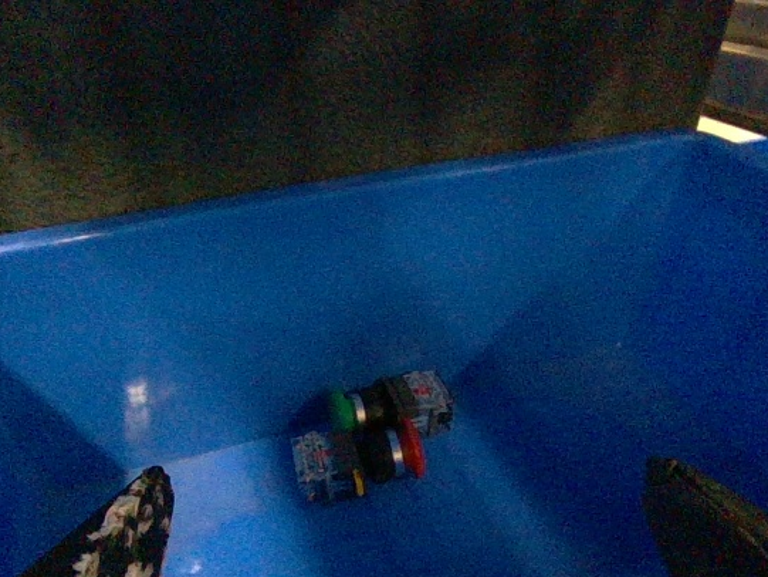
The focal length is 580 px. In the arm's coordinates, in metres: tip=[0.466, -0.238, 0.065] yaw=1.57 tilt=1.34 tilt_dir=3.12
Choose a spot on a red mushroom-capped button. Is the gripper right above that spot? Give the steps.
Red mushroom-capped button: at (396, 452)
Where the gripper would land: below the image
Offset right in the image ~ 0.018 m
Offset up in the image ~ 0.140 m
Image right, in the arm's axes = (cos(yaw), sin(yaw)) = (cos(1.57), sin(1.57)) = (0.001, 1.000)
Image up, in the arm's axes = (-sin(yaw), cos(yaw)) = (-1.000, 0.001)
Move = offset right * image right + offset up * image up = 0.018 * (0.001, 1.000) + 0.140 * (-1.000, 0.001) = (-0.140, 0.018) m
Goal = tip + move = (0.466, -0.238) + (-0.140, 0.018) = (0.326, -0.220) m
Distance to move = sqrt((-0.140)**2 + 0.018**2) = 0.141 m
Lined up (within 0.02 m)? 0.141 >= 0.02, so no
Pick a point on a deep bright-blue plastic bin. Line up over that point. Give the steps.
Deep bright-blue plastic bin: at (182, 327)
Where the gripper would land: below the image
Offset right in the image ~ -0.098 m
Offset up in the image ~ 0.173 m
Image right, in the arm's axes = (cos(yaw), sin(yaw)) = (cos(1.57), sin(1.57)) = (0.001, 1.000)
Image up, in the arm's axes = (-sin(yaw), cos(yaw)) = (-1.000, 0.001)
Move = offset right * image right + offset up * image up = -0.098 * (0.001, 1.000) + 0.173 * (-1.000, 0.001) = (-0.173, -0.098) m
Goal = tip + move = (0.466, -0.238) + (-0.173, -0.098) = (0.293, -0.336) m
Distance to move = sqrt((-0.173)**2 + (-0.098)**2) = 0.199 m
Lined up to begin with (within 0.02 m)? 0.199 >= 0.02, so no
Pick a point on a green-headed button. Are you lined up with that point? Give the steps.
Green-headed button: at (348, 410)
Where the gripper would land: below the image
Offset right in the image ~ -0.009 m
Offset up in the image ~ 0.172 m
Image right, in the arm's axes = (cos(yaw), sin(yaw)) = (cos(1.57), sin(1.57)) = (0.001, 1.000)
Image up, in the arm's axes = (-sin(yaw), cos(yaw)) = (-1.000, 0.001)
Move = offset right * image right + offset up * image up = -0.009 * (0.001, 1.000) + 0.172 * (-1.000, 0.001) = (-0.172, -0.009) m
Goal = tip + move = (0.466, -0.238) + (-0.172, -0.009) = (0.294, -0.247) m
Distance to move = sqrt((-0.172)**2 + (-0.009)**2) = 0.172 m
Lined up (within 0.02 m)? 0.172 >= 0.02, so no
